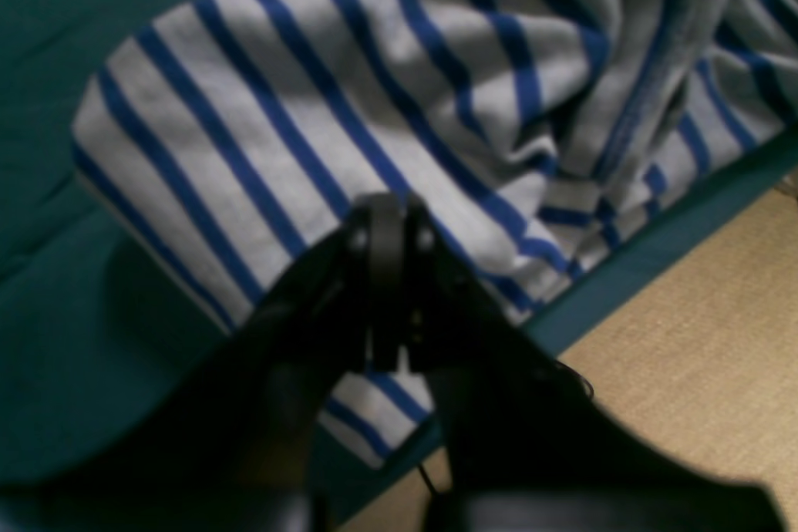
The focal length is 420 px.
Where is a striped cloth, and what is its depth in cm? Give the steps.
Location: (538, 99)
Edge pixels: (75, 154), (744, 154)
Span in pixels = 744 - 75 = 669 px
Actual span ~ 20.9 cm
Depth = focal length * actual span / span in pixels = 420 * 20.9 / 669 = 13.1 cm
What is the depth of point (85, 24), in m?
0.163
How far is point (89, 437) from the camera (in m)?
0.174
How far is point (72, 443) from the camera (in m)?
0.175
